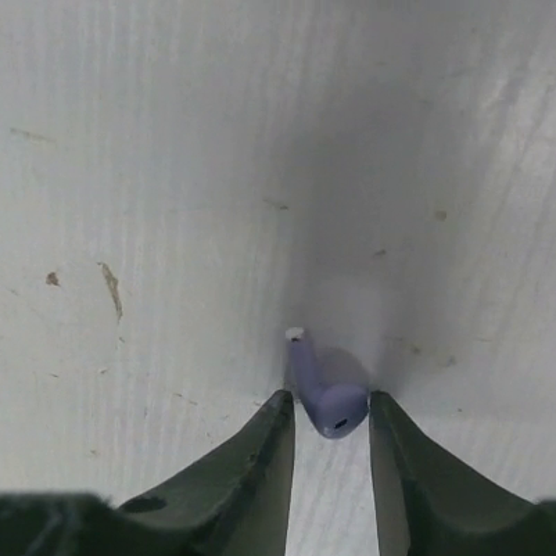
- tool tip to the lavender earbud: 0.1 inches.
